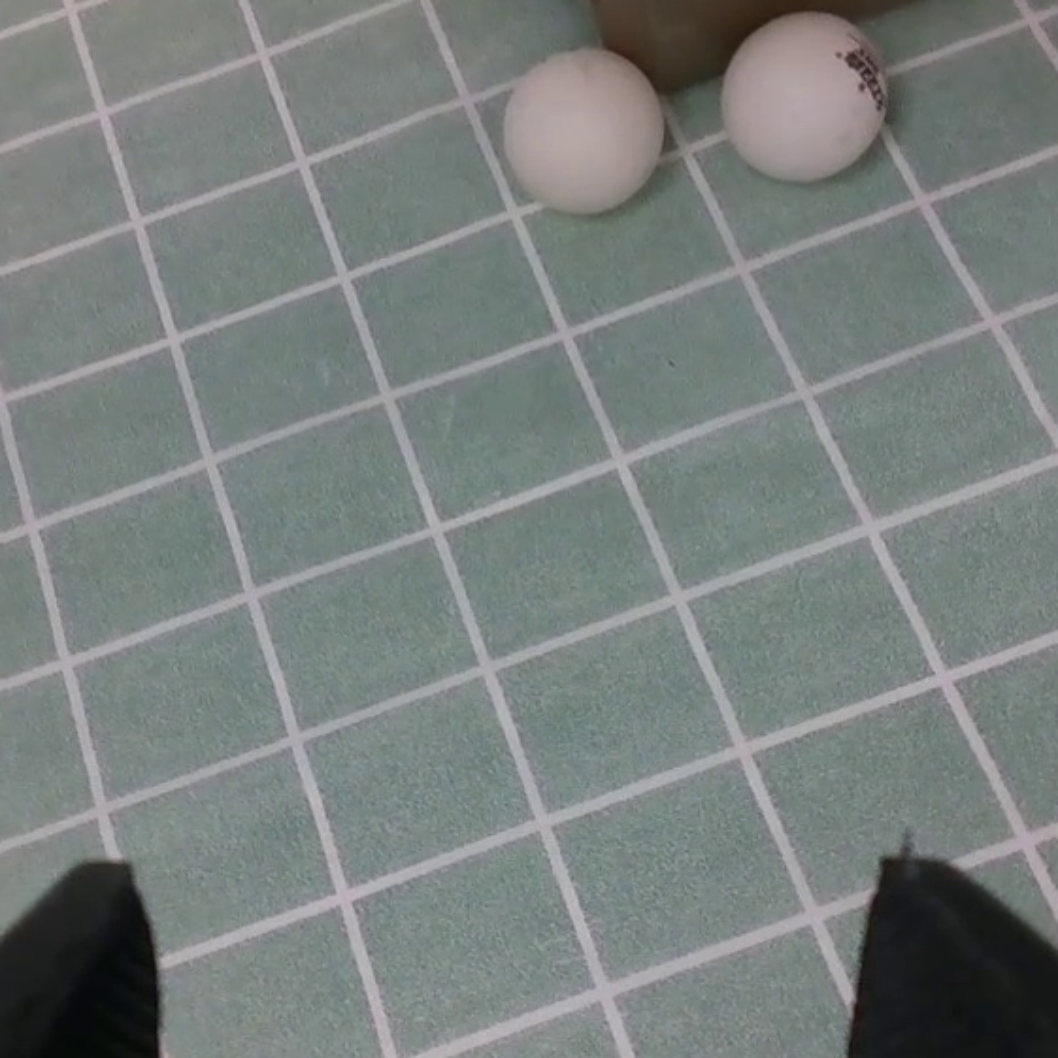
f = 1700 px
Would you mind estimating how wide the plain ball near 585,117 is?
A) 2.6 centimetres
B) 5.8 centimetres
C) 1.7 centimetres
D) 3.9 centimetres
D
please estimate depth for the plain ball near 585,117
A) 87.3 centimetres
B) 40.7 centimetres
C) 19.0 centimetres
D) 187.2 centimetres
B
